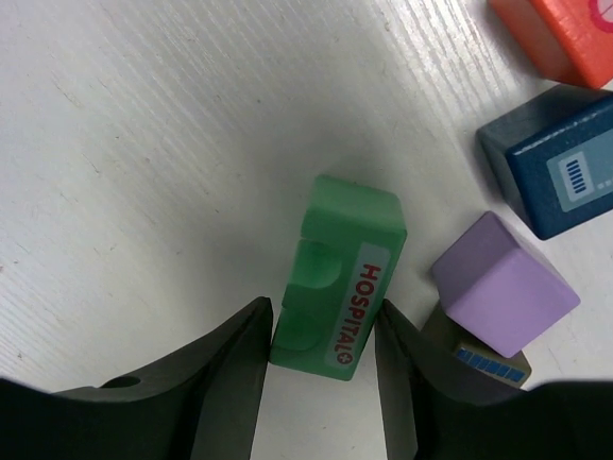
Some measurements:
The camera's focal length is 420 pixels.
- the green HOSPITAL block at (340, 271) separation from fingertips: 3 cm
